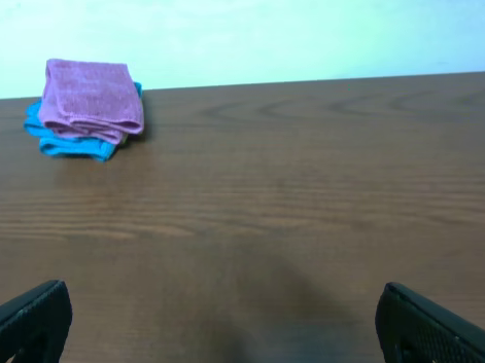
- How wide is the purple cloth at [91, 108], so I know how far to open the claw? Reply in plain English.
- 0.122 metres wide.
